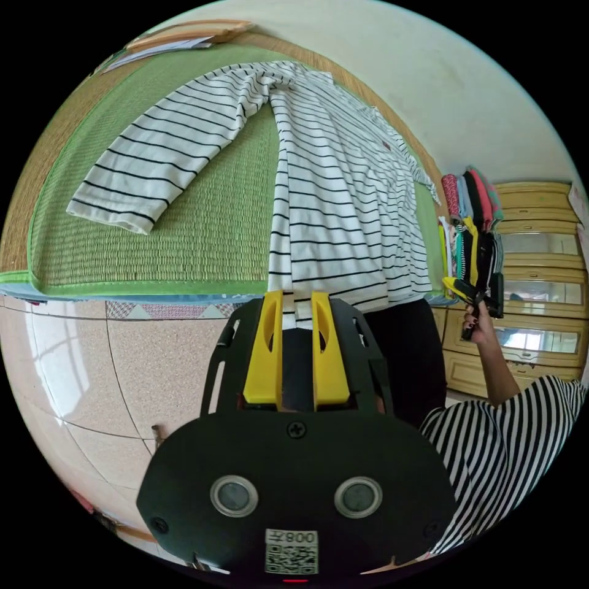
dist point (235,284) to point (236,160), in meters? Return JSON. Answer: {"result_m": 0.19}
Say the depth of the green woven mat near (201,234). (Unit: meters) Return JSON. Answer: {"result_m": 0.18}
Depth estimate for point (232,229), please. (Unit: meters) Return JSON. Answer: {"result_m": 0.20}
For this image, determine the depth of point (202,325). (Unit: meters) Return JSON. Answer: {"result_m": 0.79}
